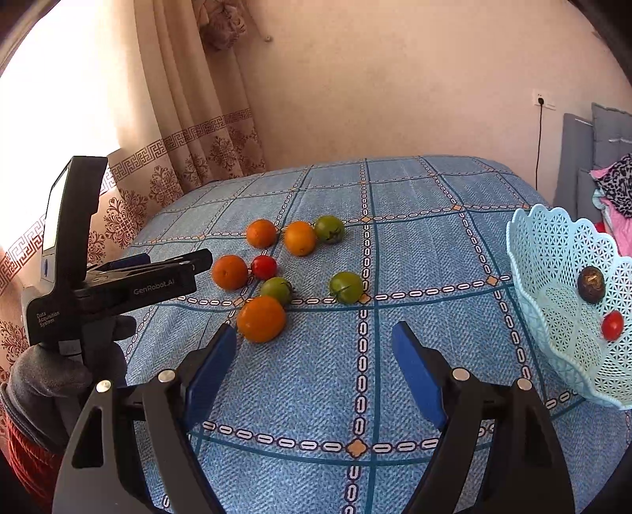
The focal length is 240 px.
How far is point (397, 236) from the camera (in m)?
0.268
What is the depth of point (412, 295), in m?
0.200
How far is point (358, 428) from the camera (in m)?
0.128
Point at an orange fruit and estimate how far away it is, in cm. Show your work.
Location: (262, 316)
Opposite edges: (246, 303), (277, 335)
Size in the image = √((277 - 246)² + (335 - 303)²) = 45 px
Real size ≈ 3.6 cm
Depth = focal length · real size / size in the image = 240 · 3.6 / 45 = 19.2 cm
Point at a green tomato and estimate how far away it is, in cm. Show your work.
Location: (345, 286)
Opposite edges: (343, 271), (348, 303)
Size in the image = √((348 - 343)² + (303 - 271)²) = 32 px
Real size ≈ 2.7 cm
Depth = focal length · real size / size in the image = 240 · 2.7 / 32 = 20.2 cm
